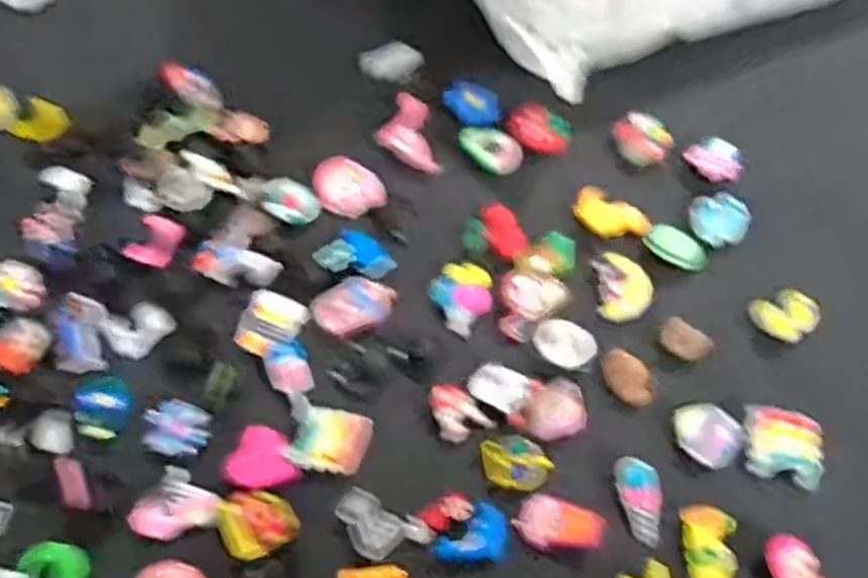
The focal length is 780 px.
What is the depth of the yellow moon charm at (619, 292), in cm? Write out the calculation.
Opposite edges: (618, 252), (618, 324)
Physical size ~ 3.4 cm
Size in pixels = 324 - 252 = 72 px
Distance = focal length * physical size / size in pixels = 780 * 3.4 / 72 = 36.8 cm
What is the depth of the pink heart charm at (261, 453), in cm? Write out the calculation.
Opposite edges: (221, 471), (300, 471)
Physical size ~ 3.4 cm
Size in pixels = 300 - 221 = 79 px
Distance = focal length * physical size / size in pixels = 780 * 3.4 / 79 = 33.6 cm
